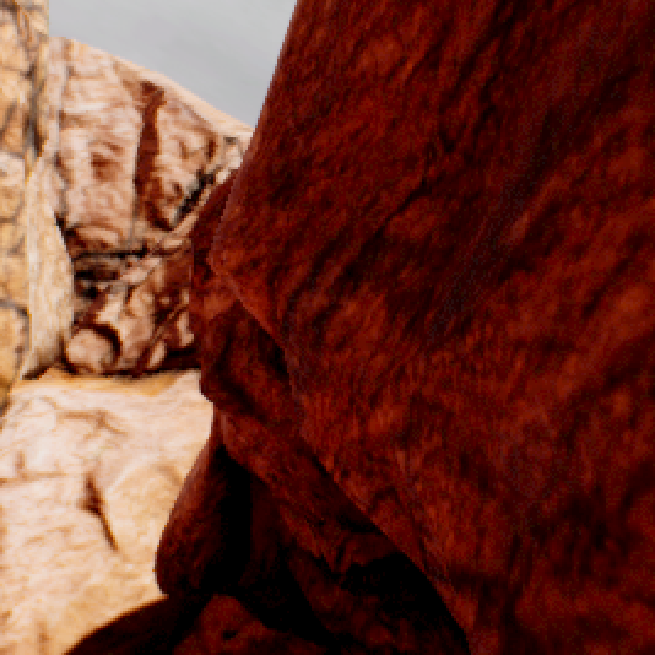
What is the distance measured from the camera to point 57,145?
132 ft

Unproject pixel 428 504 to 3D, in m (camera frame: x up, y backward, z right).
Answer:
(-0.61, -2.87, 0.37)

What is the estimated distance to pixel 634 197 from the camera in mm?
1883

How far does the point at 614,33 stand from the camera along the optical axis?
2096 millimetres

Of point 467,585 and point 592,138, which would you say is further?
point 467,585

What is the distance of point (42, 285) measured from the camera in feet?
109

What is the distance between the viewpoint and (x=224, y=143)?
37655mm

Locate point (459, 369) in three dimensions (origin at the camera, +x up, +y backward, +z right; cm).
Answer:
(-12, -254, 44)

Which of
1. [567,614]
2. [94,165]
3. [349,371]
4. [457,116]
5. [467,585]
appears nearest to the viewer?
[567,614]

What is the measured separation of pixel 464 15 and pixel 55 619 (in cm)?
1949

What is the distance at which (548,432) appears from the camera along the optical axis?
2.05 m

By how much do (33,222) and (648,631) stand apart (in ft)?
109

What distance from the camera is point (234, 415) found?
610 cm

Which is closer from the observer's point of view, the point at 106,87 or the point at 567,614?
the point at 567,614

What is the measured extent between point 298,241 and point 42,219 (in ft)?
105

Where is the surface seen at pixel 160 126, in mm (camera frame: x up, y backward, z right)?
(9905, -38446, -7873)

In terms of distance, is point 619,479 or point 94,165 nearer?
point 619,479

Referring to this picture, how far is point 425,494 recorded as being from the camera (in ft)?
9.45

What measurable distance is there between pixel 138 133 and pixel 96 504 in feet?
77.3

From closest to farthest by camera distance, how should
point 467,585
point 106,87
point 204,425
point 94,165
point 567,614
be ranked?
point 567,614 < point 467,585 < point 204,425 < point 94,165 < point 106,87

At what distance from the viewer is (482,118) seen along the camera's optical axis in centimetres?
285

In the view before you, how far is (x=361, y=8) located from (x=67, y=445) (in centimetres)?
2044

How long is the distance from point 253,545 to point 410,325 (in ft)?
31.3
